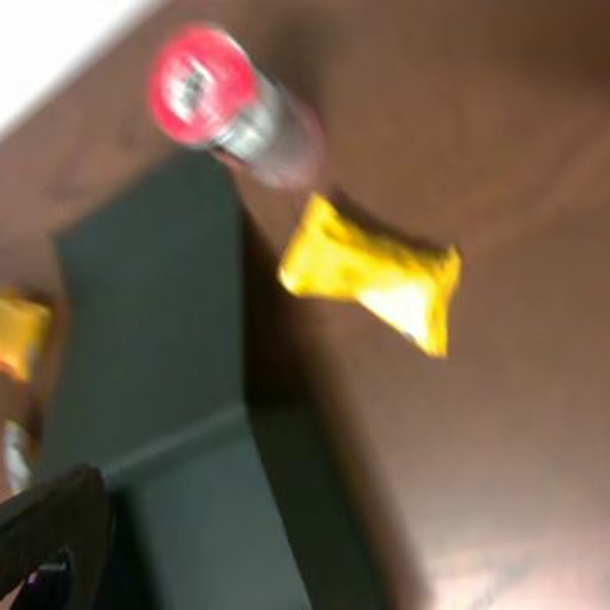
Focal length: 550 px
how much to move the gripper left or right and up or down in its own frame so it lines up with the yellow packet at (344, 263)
Shift 1.4 centimetres to the left and 5.2 centimetres down.
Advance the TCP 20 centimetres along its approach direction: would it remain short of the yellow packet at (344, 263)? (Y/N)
Y.
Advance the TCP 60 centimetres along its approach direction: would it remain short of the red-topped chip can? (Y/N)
N.
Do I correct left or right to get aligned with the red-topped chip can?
I'm going with left.
